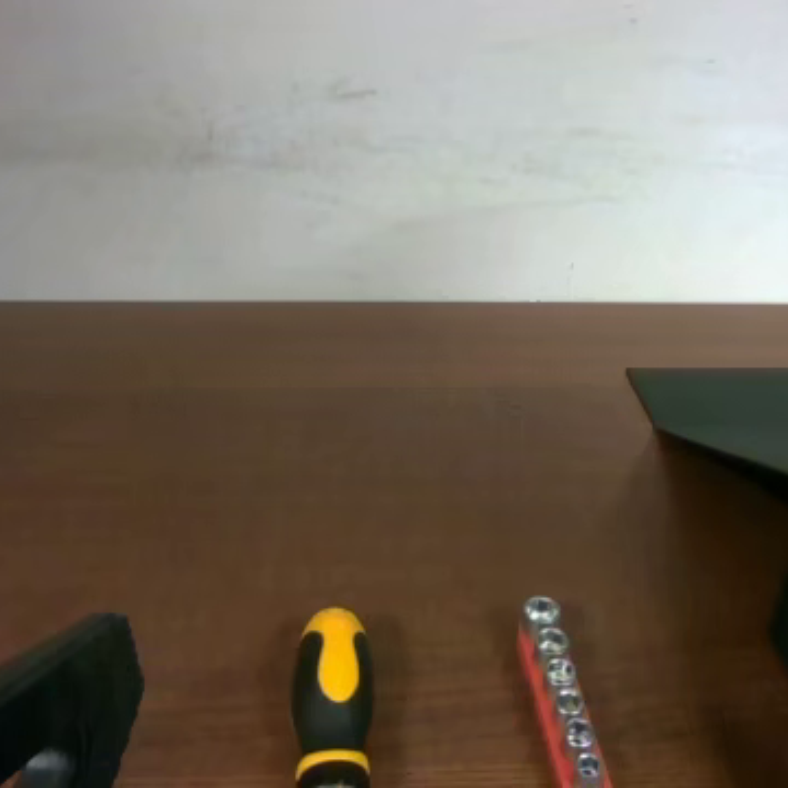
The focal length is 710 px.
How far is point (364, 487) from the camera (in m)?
0.397
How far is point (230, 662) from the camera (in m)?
0.292
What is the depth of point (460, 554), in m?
0.353
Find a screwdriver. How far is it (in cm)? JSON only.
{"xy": [333, 681], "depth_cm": 25.1}
